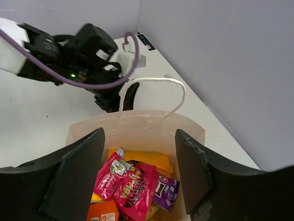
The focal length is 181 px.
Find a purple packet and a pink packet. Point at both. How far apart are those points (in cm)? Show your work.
Purple packet: at (164, 191), depth ≈ 31.0 cm
Pink packet: at (126, 181), depth ≈ 30.0 cm
Gap in the image plane ≈ 6.9 cm
Depth gap = 31.0 - 30.0 = 1.0 cm
Straight-line distance = sqrt(gap in the image plane^2 + depth gap^2) = sqrt(6.9^2 + 1.0^2) = 7.0 cm
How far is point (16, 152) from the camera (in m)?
0.450
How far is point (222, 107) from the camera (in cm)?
61.6
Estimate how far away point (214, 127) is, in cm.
61.4
